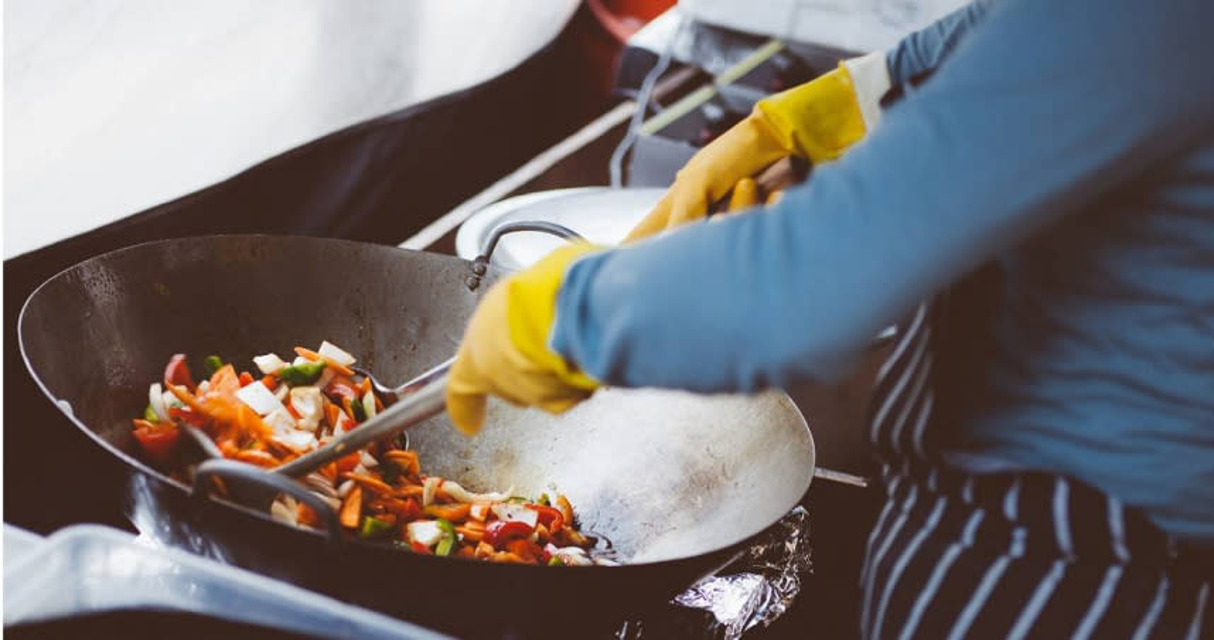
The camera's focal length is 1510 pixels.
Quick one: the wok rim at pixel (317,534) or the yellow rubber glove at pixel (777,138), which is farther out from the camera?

The yellow rubber glove

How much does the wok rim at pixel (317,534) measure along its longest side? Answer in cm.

52.7 centimeters

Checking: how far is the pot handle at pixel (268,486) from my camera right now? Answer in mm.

960 millimeters

